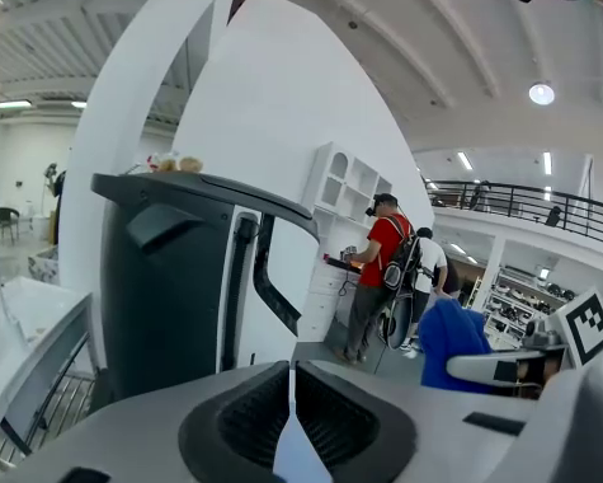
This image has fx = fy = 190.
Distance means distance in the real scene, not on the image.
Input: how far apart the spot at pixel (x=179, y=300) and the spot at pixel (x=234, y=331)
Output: My estimate is 17.8 centimetres.
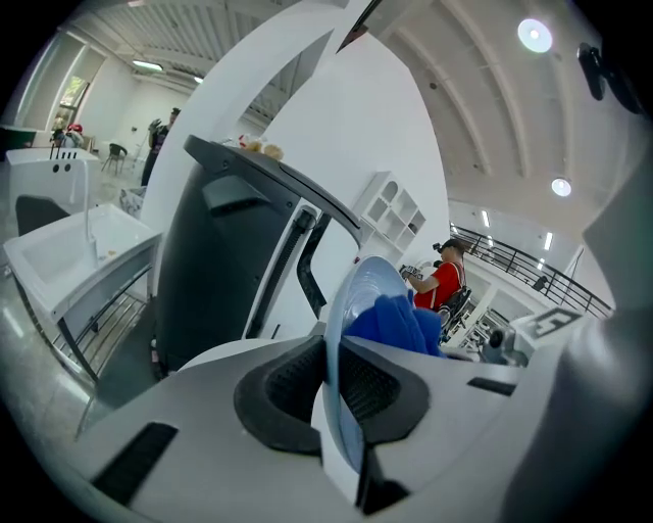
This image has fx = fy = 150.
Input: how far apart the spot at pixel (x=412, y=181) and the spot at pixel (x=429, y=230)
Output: My estimate is 98.1 centimetres.
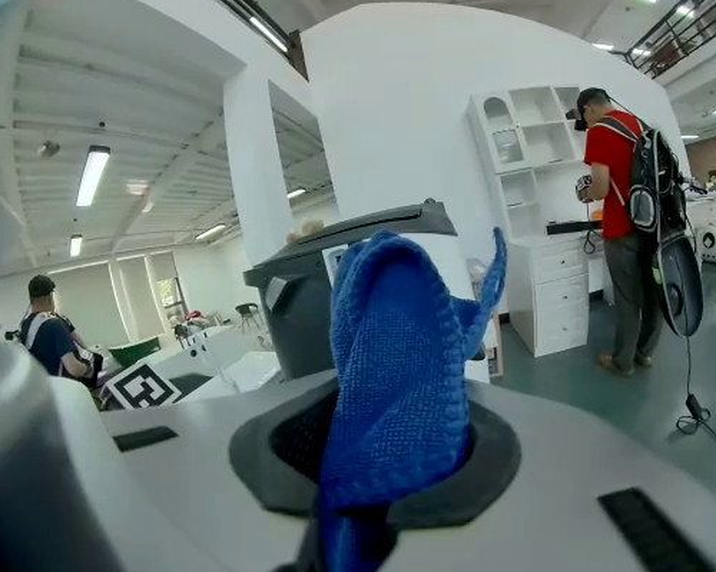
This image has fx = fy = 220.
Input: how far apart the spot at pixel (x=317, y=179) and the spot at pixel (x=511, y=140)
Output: My estimate is 359.6 centimetres.
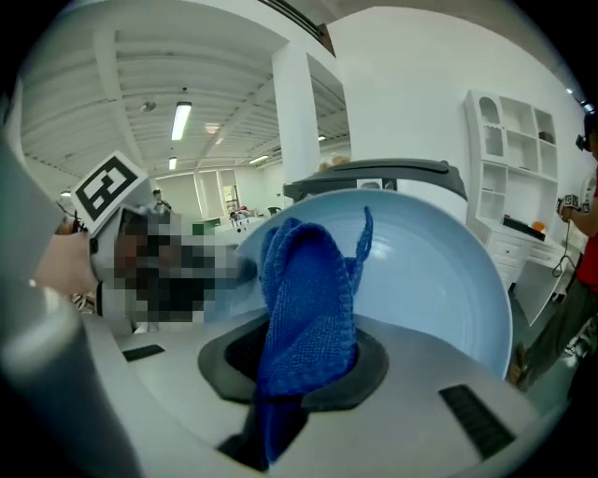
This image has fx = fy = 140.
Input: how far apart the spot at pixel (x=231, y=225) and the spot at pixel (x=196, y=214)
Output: My estimate is 273.9 centimetres.
